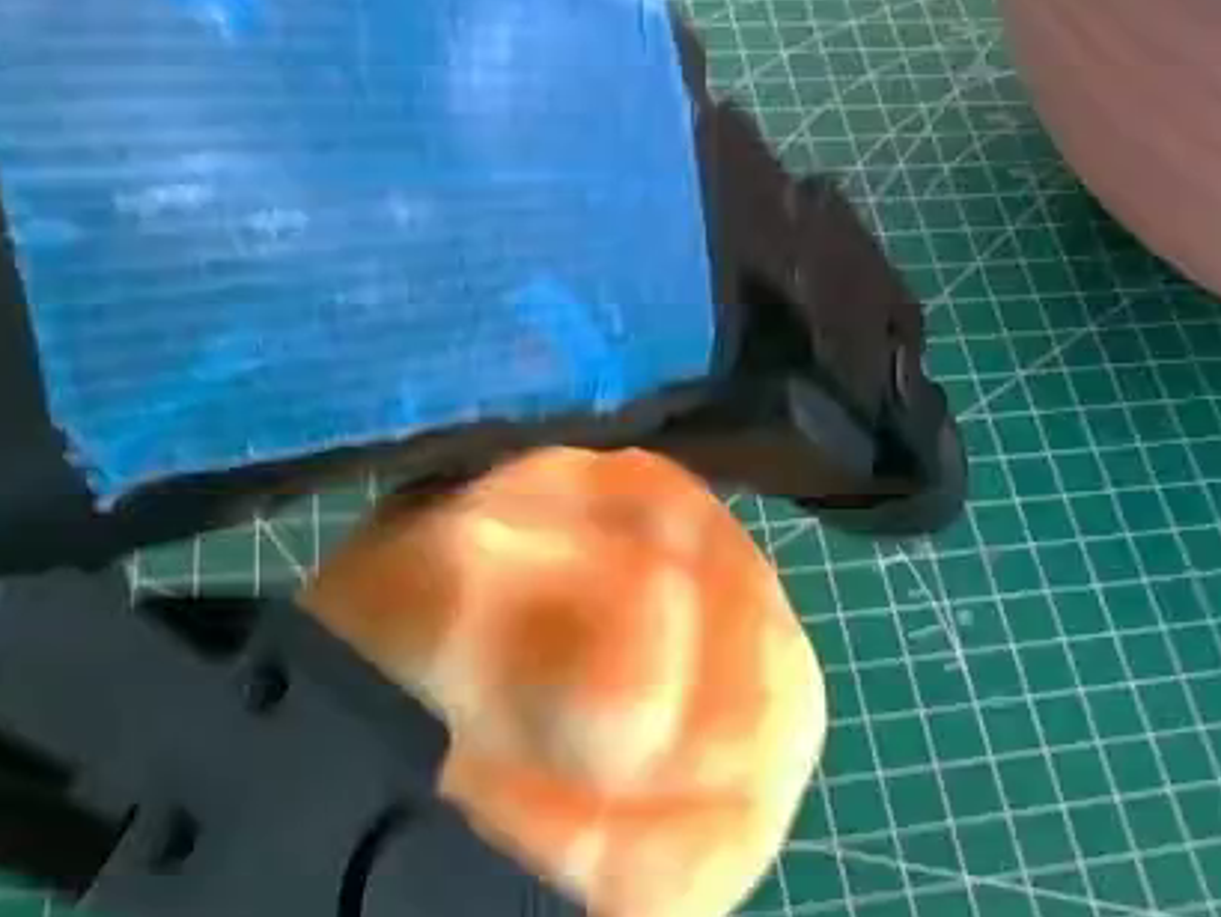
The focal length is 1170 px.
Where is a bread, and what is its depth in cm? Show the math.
Position in the image: (600, 635)
Opposite edges: (465, 489), (759, 878)
Span in pixels = sqrt((759 - 465)^2 + (878 - 489)^2) = 488 px
Actual span: about 4.6 cm
Depth = focal length * actual span / span in pixels = 1170 * 4.6 / 488 = 11.0 cm
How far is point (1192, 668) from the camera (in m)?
0.202
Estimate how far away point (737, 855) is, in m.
0.109
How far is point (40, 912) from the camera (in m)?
0.160
